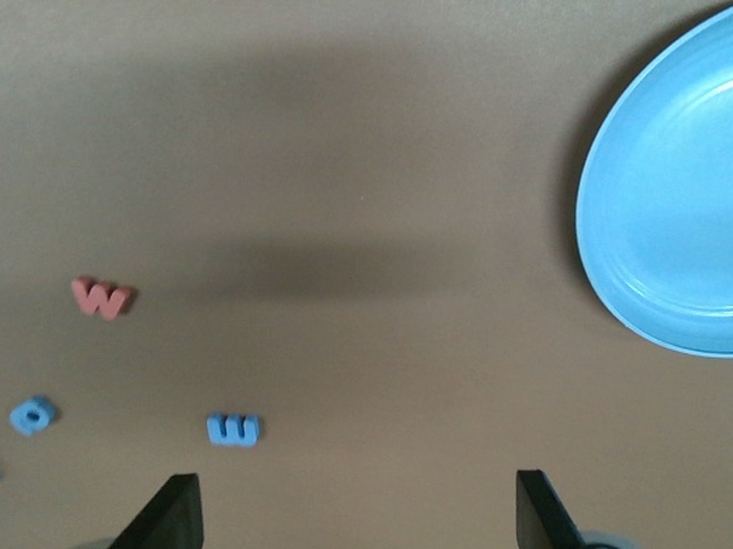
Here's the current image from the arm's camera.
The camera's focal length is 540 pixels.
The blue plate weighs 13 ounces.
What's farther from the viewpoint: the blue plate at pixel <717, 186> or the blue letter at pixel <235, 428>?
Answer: blue letter
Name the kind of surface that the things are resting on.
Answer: a plain brownish-grey flat surface
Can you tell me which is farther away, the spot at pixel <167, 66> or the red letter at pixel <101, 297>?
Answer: red letter at pixel <101, 297>
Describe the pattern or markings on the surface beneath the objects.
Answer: plain, with soft dark shadows
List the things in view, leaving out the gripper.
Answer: a blue plate, a red letter, blue letters
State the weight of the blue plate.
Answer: 13 ounces
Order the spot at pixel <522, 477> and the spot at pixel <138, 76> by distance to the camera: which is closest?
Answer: spot at pixel <522, 477>
